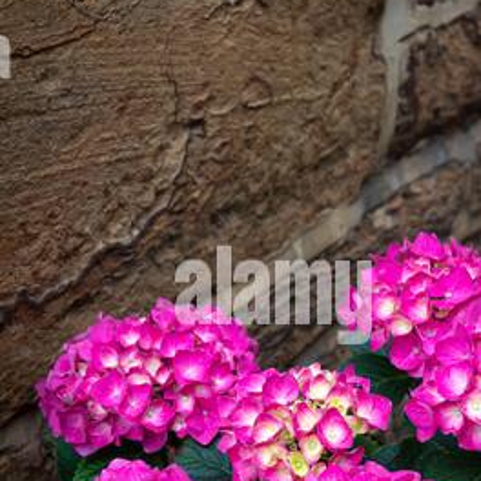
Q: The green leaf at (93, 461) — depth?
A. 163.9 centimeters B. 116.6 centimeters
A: B
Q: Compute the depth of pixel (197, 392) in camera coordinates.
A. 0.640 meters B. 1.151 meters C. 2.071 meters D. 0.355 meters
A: B
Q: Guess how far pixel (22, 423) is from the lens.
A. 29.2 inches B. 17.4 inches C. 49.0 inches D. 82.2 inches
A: C
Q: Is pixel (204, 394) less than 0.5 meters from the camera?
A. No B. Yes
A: A
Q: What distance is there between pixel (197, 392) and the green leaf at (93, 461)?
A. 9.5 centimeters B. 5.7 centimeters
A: A
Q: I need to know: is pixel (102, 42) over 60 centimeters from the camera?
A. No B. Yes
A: B
